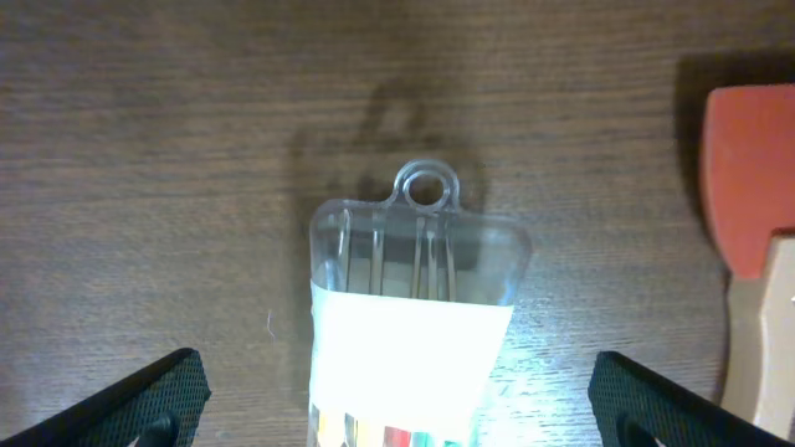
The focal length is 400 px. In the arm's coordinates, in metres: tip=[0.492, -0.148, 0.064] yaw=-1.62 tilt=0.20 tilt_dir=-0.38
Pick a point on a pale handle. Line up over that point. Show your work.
Pale handle: pixel (760, 379)
Going straight down, the gripper lands at: (387, 312)
Gap right in the image ≈ 0.154 m
Gap up in the image ≈ -0.044 m
Image right, in the arm's axes = (cos(yaw), sin(yaw)) = (cos(-1.62), sin(-1.62)) = (-0.049, -0.999)
Image up, in the arm's axes = (-sin(yaw), cos(yaw)) = (0.999, -0.049)
Move = gap right × image right + gap up × image up = 0.154 × (-0.049, -0.999) + (-0.044) × (0.999, -0.049) = (-0.052, -0.152) m
Target = tip + move = (0.492, -0.148) + (-0.052, -0.152) = (0.440, -0.300) m
Distance to move = √((-0.052)² + (-0.152)²) = 0.161 m
Already lined up (within 0.02 m)? 0.161 ≥ 0.02, so no
